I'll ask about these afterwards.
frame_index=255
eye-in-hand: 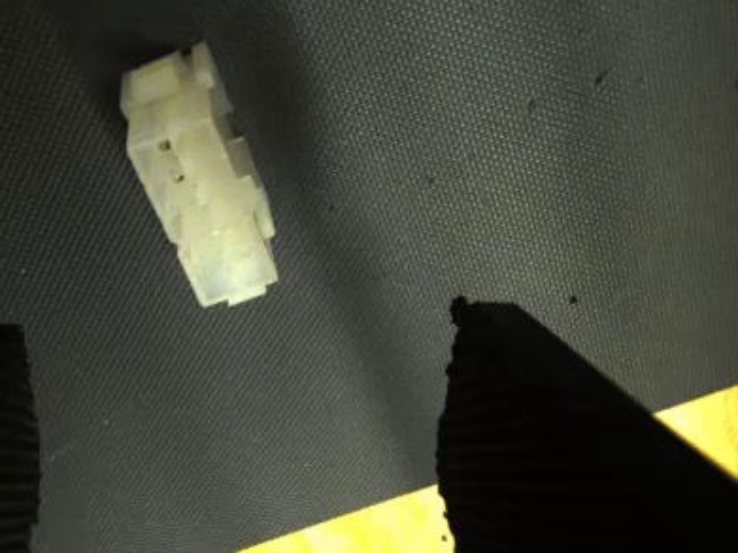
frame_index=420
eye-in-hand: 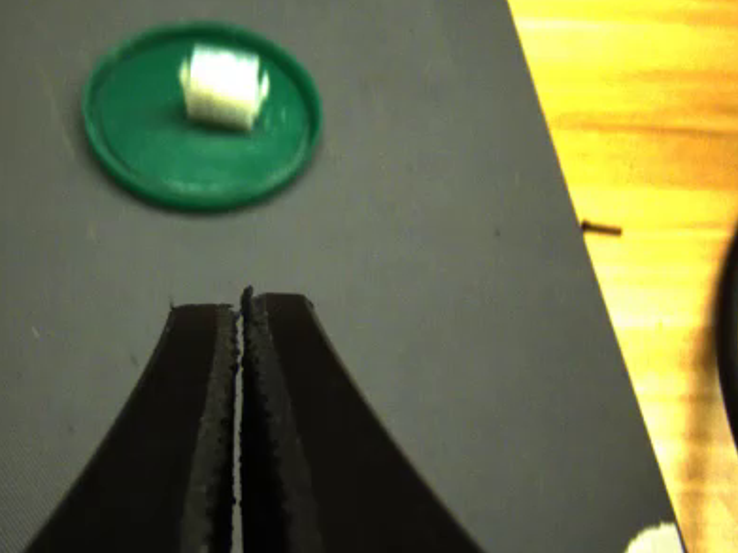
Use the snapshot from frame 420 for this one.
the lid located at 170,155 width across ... 3 inches
